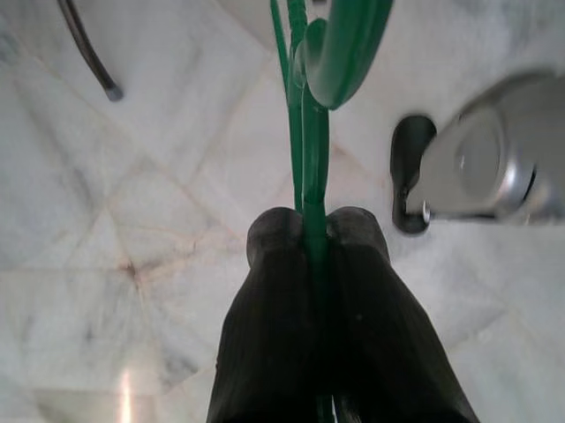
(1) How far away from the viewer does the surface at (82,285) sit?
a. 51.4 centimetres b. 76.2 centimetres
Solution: b
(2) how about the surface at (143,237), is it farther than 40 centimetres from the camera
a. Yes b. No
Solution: a
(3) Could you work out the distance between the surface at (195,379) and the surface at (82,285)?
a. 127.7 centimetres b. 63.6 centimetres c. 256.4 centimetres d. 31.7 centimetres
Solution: d
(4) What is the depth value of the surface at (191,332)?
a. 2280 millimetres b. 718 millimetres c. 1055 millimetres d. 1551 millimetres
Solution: b
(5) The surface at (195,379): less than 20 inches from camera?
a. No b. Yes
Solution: a
